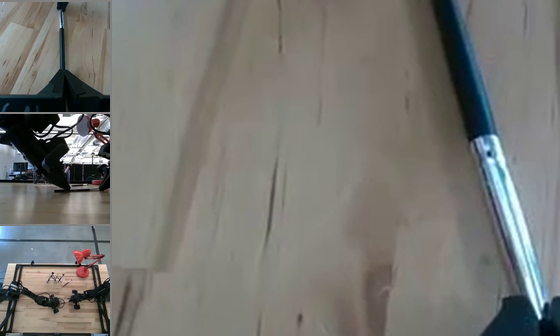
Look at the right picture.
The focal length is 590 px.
Query: How far is it from point (348,185) over to point (131,176), in inches? Format: JSON
Result: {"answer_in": 1.6}
Query: Find the distance between point (491,311) and point (372,263). (in inches) Format: JSON
Result: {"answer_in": 0.9}
Query: How far would I have to move to get from point (425,6) to point (306,156) in a straight line, in inches? Format: JSON
Result: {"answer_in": 1.6}
Query: Say the depth of point (348,185). (in inches) Format: JSON
Result: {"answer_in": 4.4}
Query: Give me the range from the camera to point (306,156). (in inches) Format: JSON
Result: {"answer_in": 4.6}
Query: What is the distance between the camera and point (372,263), in inches? Format: JSON
Result: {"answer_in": 4.1}
Query: Tell me which of point (425,6) and point (491,311) sits nearer to the lens. Format: JSON
Result: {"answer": "point (491,311)"}
